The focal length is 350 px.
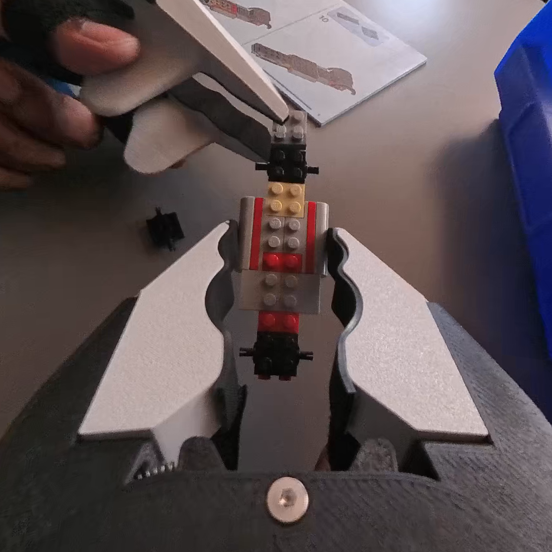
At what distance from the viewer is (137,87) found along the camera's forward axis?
0.443 feet

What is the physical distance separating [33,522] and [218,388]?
0.106 feet

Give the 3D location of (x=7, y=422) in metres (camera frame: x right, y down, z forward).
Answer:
(-0.109, 0.060, 0.150)

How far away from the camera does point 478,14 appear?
311mm

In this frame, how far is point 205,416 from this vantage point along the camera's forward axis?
0.072 meters

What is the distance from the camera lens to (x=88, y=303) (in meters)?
0.173

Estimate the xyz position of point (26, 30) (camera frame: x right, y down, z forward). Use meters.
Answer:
(-0.092, -0.091, 0.129)

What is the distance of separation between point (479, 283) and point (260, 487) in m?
0.185

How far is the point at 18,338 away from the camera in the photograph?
0.538 ft

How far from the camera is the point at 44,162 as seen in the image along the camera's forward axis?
6.84 inches

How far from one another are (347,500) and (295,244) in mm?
101

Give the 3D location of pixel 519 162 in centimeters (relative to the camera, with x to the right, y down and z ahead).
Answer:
(13.8, -6.4, 18.9)

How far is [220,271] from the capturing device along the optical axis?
4.12 inches

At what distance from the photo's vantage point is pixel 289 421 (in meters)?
0.158

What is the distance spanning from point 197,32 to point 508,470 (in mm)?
160

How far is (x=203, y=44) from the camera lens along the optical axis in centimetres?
13.1
